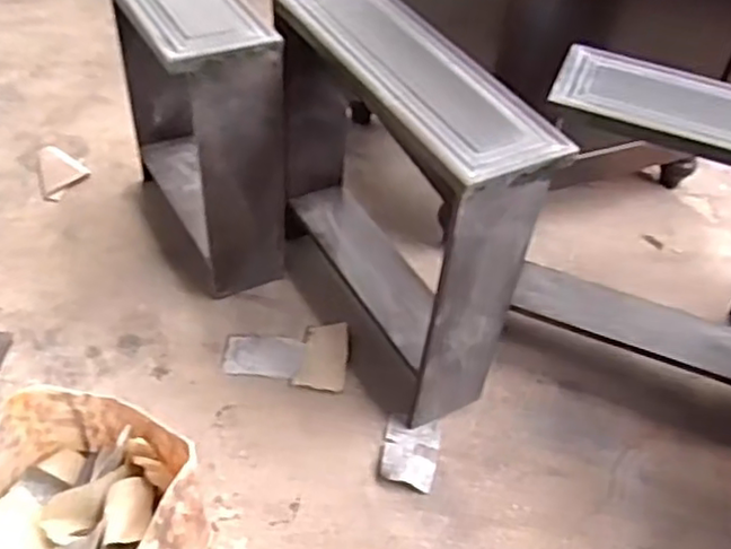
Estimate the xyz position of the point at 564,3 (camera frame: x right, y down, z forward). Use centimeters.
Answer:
(30.9, -41.7, 117.2)

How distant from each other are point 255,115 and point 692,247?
2.503 ft

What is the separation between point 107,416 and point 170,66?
382 millimetres

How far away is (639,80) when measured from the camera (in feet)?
2.704

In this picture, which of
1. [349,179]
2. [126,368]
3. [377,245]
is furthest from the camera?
[349,179]

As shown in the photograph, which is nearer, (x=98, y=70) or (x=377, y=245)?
(x=377, y=245)

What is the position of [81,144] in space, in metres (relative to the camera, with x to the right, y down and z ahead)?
(-0.491, -0.224, 1.312)

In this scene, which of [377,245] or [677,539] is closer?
[677,539]

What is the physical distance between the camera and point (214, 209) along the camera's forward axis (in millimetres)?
973

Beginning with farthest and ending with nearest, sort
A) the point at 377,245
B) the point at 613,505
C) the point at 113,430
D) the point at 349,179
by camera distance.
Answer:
the point at 349,179 > the point at 377,245 > the point at 613,505 > the point at 113,430

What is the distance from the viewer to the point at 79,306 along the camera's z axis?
1.082 metres

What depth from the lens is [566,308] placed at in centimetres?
105.0

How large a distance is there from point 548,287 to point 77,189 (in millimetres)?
771

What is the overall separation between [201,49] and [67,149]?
564 mm

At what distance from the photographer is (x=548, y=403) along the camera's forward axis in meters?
0.993

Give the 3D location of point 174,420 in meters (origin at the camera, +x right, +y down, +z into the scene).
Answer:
(-0.243, 0.186, 0.940)

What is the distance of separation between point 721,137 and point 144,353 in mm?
754

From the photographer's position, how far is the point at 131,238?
118.1cm

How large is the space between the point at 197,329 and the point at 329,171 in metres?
0.312

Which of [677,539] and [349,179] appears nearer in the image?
[677,539]

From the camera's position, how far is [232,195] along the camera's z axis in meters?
0.960

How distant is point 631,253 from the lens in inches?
47.79

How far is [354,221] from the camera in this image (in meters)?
1.131
